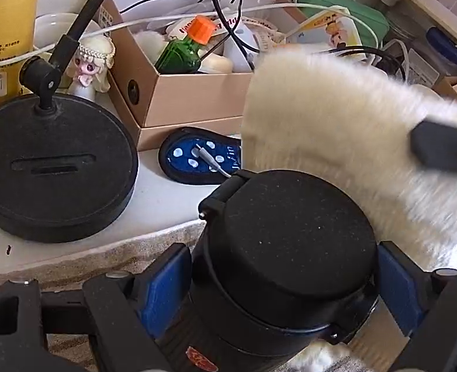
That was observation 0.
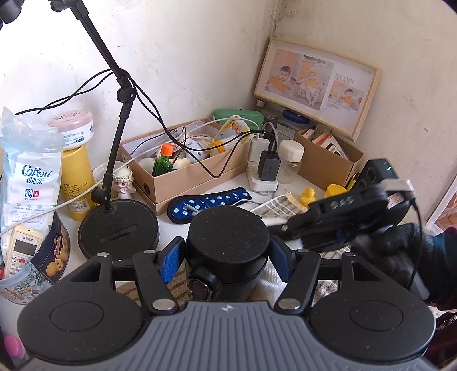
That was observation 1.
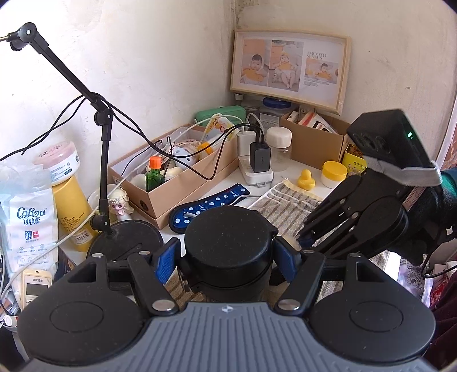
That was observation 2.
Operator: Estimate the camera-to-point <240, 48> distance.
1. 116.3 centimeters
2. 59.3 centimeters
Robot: 2. 59.3 centimeters
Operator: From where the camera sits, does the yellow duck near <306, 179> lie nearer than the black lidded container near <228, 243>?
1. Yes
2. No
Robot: 2. No
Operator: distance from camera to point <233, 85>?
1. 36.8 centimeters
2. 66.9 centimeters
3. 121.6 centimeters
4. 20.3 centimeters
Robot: 2. 66.9 centimeters
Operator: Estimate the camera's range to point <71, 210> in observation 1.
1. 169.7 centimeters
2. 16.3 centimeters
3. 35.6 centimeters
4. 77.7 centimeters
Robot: 3. 35.6 centimeters
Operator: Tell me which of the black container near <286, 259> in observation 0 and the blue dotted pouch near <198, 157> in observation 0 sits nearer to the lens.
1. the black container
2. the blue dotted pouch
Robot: 1. the black container
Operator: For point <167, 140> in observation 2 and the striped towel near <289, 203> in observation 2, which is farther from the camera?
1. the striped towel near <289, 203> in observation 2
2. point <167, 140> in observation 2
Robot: 2. point <167, 140> in observation 2
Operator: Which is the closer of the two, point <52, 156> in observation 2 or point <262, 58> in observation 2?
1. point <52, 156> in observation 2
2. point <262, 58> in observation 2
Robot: 1. point <52, 156> in observation 2
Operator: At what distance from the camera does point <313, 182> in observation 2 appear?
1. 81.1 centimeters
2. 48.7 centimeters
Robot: 2. 48.7 centimeters
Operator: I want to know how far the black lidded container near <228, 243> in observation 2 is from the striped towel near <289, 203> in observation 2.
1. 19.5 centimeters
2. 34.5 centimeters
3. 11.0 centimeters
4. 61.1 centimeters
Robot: 2. 34.5 centimeters
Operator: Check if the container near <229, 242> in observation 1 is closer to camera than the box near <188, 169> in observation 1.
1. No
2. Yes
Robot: 2. Yes
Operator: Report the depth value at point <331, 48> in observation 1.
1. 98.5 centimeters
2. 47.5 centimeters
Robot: 2. 47.5 centimeters
